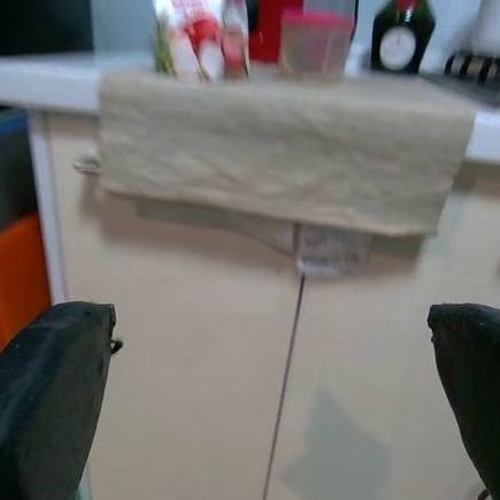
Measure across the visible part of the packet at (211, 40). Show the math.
Real span ≈ 8.1 cm
Endpoints: (156, 40), (247, 40)
Apparent span = 247 - 156 = 91 px
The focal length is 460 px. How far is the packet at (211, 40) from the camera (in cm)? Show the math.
Distance = focal length * real span / apparent span = 460 * 8.1 / 91 = 40.9 cm
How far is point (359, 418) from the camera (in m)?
0.546
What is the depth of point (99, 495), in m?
0.720
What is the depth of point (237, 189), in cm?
41.3
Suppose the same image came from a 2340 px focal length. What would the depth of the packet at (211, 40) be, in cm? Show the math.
Distance = focal length * real span / apparent span = 2340 * 8.1 / 91 = 208.3 cm
